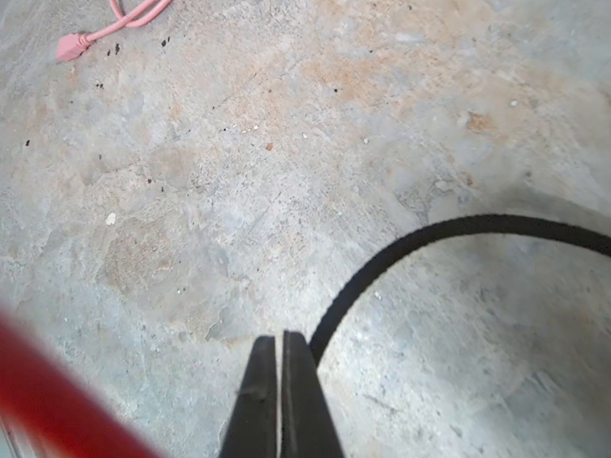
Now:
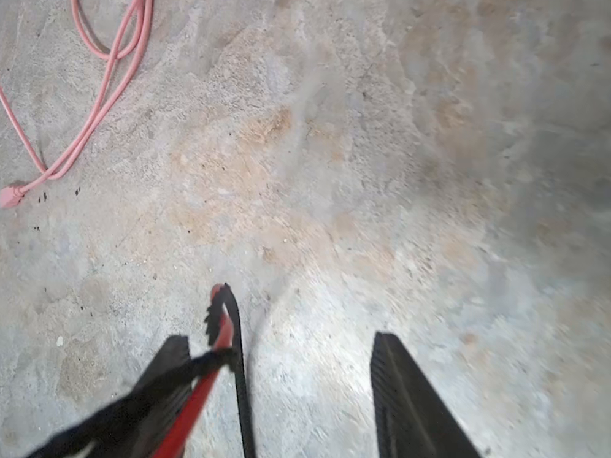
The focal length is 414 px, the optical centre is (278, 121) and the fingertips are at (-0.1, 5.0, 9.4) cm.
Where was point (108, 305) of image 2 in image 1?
[189, 179]
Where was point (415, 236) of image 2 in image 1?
out of view
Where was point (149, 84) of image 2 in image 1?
out of view
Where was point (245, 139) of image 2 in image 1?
out of view
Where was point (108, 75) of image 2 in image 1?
out of view
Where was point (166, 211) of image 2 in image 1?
[301, 65]
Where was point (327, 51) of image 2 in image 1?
out of view
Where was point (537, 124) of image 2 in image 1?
out of view
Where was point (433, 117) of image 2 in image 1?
out of view
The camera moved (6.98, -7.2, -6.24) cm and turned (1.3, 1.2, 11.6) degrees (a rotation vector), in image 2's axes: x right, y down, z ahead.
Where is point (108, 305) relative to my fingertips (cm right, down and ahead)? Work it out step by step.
In image 1: (189, 179)
Lens distortion: small, but non-square pixels can throw off triangulation
Depth ~ 27.6 cm
Right of the camera ~ -11.3 cm
Down from the camera ~ 11.3 cm
Offset = (right, down, depth) - fingertips = (-11.3, 11.3, 27.6) - (-0.1, 5.0, 9.4) = (-11.2, 6.3, 18.2) cm
Would the fingertips close on that exact spot? no
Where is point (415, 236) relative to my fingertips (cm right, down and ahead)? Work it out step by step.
In image 1: out of view, so can't triangulate
Depth ~ 16.7 cm
Right of the camera ~ 5.5 cm
Down from the camera ~ 4.3 cm
Offset = (right, down, depth) - fingertips = (5.5, 4.3, 16.7) - (-0.1, 5.0, 9.4) = (5.6, -0.7, 7.3) cm
Would the fingertips close on that exact spot? no
